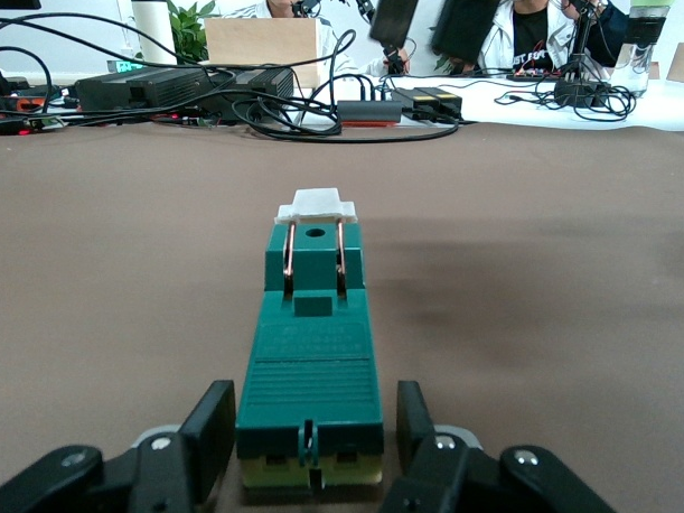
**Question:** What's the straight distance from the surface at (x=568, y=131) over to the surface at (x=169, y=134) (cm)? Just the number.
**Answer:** 53.0

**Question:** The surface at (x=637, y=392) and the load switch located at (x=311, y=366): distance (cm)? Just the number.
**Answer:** 13.3

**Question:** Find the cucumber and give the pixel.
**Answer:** not in frame

